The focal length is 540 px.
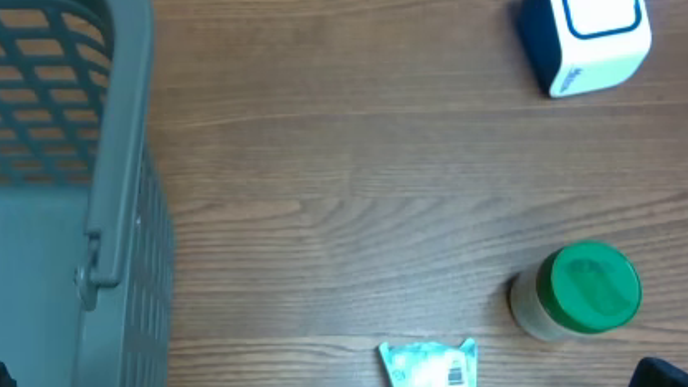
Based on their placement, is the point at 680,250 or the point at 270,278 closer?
the point at 270,278

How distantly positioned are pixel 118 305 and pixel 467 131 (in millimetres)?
403

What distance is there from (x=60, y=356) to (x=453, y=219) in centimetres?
36.0

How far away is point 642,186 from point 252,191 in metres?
0.368

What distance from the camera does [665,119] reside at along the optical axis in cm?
55.6

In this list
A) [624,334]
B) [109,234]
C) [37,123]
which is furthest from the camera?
[624,334]

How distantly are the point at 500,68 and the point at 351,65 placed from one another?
0.499 feet

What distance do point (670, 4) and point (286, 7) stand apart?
0.416 m

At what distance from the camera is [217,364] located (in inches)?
17.26

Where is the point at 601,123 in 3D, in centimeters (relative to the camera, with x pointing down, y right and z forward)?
(-6.9, 25.2, 55.0)

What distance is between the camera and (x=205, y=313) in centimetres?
45.2

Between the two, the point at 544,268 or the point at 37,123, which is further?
the point at 544,268

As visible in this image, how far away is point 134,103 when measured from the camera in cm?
21.4

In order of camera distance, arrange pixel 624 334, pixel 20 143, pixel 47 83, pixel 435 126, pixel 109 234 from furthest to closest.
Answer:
1. pixel 435 126
2. pixel 624 334
3. pixel 20 143
4. pixel 47 83
5. pixel 109 234

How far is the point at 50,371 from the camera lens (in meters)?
0.418

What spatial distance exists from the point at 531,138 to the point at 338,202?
20.1cm

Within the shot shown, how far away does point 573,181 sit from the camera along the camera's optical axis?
1.719 feet

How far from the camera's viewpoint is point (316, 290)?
0.468 metres

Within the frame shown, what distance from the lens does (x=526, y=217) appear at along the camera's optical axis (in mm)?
507

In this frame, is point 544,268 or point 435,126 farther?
point 435,126

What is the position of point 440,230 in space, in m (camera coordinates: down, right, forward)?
(0.034, 0.086, 0.496)

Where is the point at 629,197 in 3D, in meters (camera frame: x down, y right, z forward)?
(0.004, 0.265, 0.523)

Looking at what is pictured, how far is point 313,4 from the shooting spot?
0.578 m
